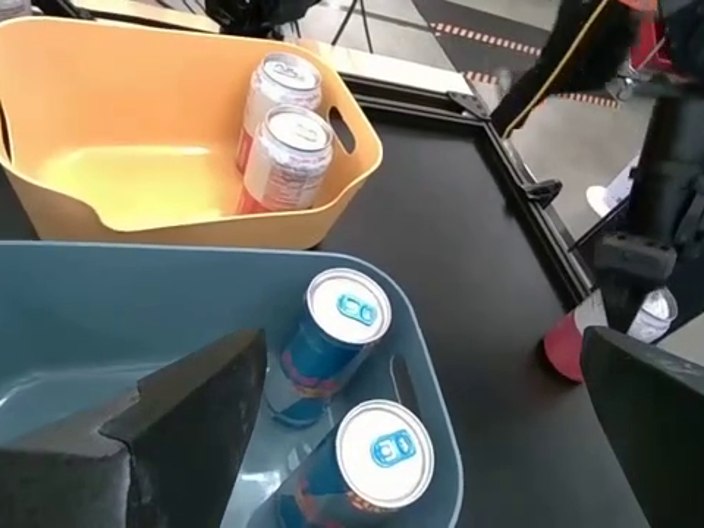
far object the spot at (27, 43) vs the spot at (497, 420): spot at (497, 420)
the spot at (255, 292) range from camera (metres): 0.325
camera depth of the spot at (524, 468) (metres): 0.411
